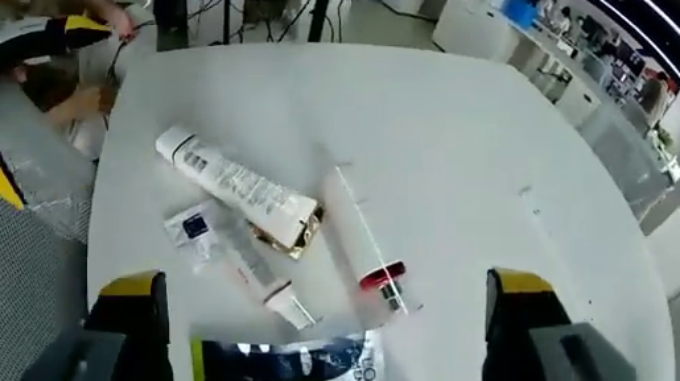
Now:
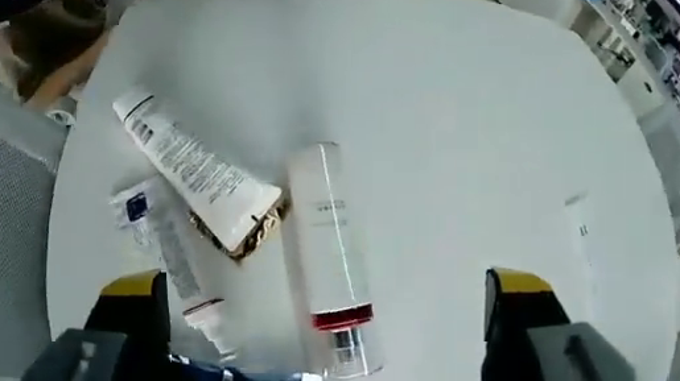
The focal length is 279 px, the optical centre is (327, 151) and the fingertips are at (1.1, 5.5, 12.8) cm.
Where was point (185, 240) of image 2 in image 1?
[257, 240]
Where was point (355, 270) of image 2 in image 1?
[383, 247]
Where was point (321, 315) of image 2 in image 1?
[366, 277]
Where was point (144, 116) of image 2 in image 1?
[195, 150]
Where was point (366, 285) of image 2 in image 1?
[393, 252]
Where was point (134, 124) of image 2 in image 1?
[186, 156]
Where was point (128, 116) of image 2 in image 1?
[177, 151]
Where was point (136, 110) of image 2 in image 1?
[183, 145]
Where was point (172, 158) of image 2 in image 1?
[229, 181]
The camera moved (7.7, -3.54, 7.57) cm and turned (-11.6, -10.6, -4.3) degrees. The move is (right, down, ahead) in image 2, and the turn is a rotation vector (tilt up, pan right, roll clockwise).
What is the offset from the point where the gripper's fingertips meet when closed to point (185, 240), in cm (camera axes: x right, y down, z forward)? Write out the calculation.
Match in image 1: (257, 240)
Lens distortion: too large to triangulate
Estimated depth: about 16.7 cm
Right of the camera: about -9.7 cm
Down from the camera: about 6.1 cm
From the fingertips = (right, down, depth) - fingertips = (-9.7, 6.1, 16.7) - (1.1, 5.5, 12.8) = (-10.8, 0.6, 3.9) cm
If I closed now, would that point be between the fingertips? no
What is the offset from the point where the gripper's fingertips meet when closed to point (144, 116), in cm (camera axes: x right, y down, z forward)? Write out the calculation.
Match in image 1: (195, 150)
Lens distortion: too large to triangulate
Estimated depth: about 20.6 cm
Right of the camera: about -16.1 cm
Down from the camera: about -3.1 cm
From the fingertips = (right, down, depth) - fingertips = (-16.1, -3.1, 20.6) - (1.1, 5.5, 12.8) = (-17.2, -8.6, 7.8) cm
If I closed now, would that point be between the fingertips? no
